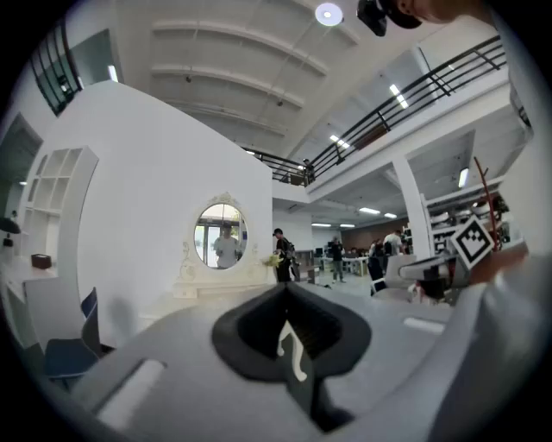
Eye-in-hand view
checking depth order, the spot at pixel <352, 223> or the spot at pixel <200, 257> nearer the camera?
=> the spot at pixel <200, 257>
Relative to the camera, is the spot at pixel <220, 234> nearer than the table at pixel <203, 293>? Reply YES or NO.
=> NO
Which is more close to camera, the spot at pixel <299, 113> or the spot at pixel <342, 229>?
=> the spot at pixel <299, 113>
